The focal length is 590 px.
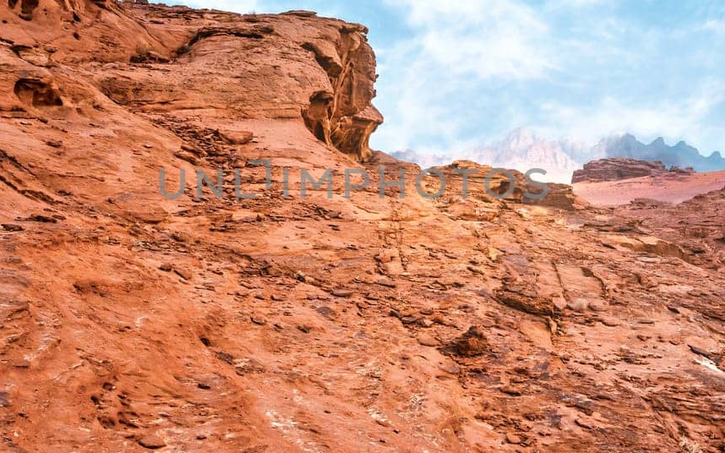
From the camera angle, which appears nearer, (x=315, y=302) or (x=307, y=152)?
(x=315, y=302)

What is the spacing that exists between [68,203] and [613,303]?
8841 mm

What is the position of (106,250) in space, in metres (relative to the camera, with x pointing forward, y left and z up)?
(7.02, 3.06, -0.27)

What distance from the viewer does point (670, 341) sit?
8876 millimetres

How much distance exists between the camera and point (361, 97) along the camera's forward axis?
994 inches

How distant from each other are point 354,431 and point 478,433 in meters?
1.53

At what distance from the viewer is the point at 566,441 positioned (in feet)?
20.8

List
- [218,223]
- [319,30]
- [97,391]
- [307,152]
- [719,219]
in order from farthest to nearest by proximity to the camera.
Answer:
[719,219] → [319,30] → [307,152] → [218,223] → [97,391]

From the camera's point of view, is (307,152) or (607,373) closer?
(607,373)

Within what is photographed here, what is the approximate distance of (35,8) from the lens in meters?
15.0

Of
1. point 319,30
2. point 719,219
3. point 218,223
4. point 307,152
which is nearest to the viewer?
point 218,223

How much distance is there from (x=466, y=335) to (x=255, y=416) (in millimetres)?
3633

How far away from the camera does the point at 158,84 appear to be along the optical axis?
14386 mm

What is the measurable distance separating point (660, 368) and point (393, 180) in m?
7.28

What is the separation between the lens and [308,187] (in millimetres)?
11795

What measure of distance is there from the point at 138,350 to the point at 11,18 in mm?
12947

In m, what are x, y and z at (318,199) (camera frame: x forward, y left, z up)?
(11.46, 0.87, 0.57)

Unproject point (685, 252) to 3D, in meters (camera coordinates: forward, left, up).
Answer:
(15.05, -8.08, -0.59)

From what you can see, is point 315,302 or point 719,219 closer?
point 315,302

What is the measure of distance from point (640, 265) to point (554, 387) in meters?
6.73

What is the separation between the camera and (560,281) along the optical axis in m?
11.0

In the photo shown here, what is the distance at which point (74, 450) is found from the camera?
12.6 feet

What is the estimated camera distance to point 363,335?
24.7 feet
